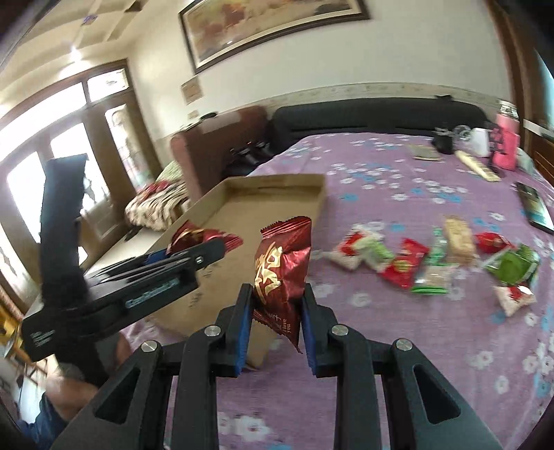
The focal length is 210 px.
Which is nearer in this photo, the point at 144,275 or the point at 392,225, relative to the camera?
the point at 144,275

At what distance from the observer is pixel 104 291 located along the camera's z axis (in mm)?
78

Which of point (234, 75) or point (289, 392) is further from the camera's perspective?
point (234, 75)

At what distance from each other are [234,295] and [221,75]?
2.369 metres

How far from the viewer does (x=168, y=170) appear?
91.00 inches

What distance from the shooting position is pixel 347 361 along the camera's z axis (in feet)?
0.200

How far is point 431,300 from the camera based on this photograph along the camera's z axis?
15.7cm

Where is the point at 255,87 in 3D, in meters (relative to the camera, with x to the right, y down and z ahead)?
(-0.199, -1.424, 1.709)

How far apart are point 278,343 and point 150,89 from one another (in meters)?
3.469

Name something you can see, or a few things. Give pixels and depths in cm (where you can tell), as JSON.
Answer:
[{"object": "white cup", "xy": [480, 140]}, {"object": "purple floral tablecloth", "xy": [404, 317], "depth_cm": 15.4}, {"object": "dark tablet", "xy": [535, 208]}, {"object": "pink container", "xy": [506, 145]}, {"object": "long box", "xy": [478, 166]}]

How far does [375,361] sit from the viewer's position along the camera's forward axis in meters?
0.064

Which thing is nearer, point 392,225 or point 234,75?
point 392,225

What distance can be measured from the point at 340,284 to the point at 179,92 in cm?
289.7

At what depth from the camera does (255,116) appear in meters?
1.672

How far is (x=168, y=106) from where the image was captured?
225.0cm

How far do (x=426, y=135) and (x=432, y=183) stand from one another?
1233mm

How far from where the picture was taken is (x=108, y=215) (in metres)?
2.248

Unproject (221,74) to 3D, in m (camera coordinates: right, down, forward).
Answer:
(-0.582, -1.682, 1.729)
